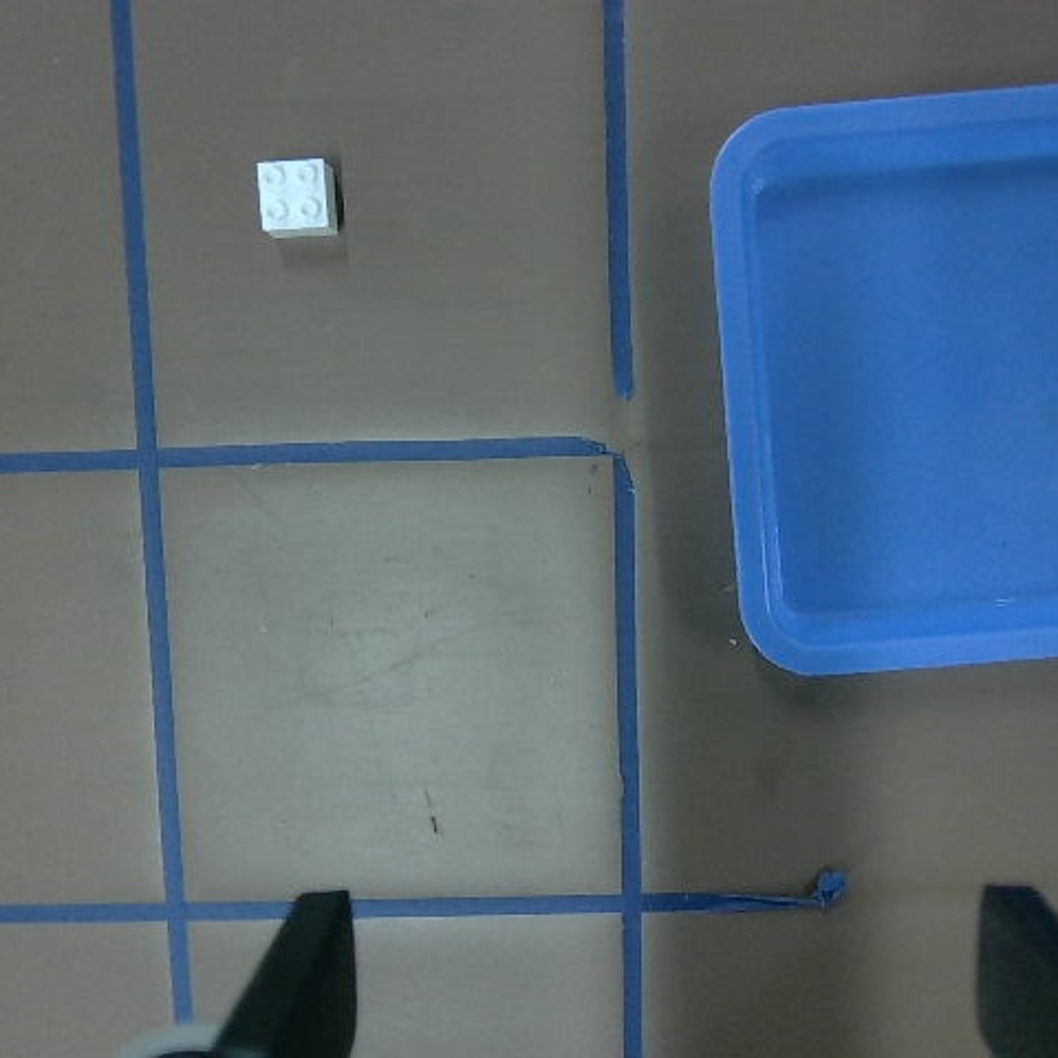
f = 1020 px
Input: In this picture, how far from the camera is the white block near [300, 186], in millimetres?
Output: Around 492 millimetres.
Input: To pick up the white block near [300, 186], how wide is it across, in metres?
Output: Around 0.04 metres.
